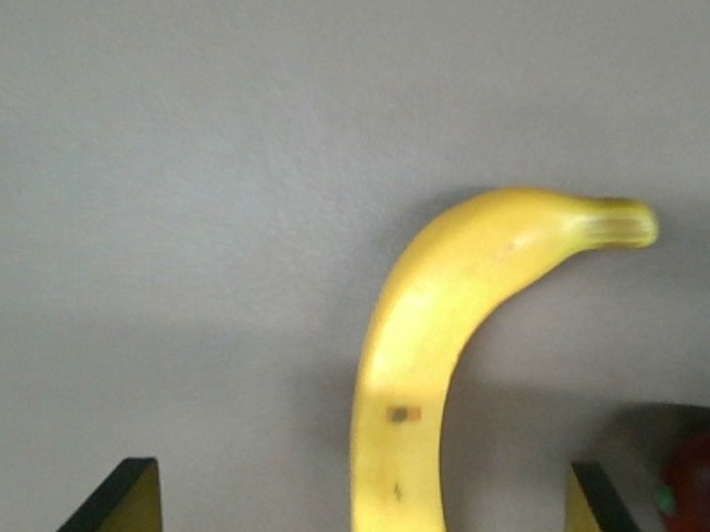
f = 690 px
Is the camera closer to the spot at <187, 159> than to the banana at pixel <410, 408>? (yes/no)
no

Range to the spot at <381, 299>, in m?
The depth is 0.252 m.

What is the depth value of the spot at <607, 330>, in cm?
Estimated at 26.0 cm.

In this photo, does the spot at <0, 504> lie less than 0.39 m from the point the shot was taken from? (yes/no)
yes

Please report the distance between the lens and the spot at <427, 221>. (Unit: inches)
10.6 in.

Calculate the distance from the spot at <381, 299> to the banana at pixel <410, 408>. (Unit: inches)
Around 1.6 in, point to point.

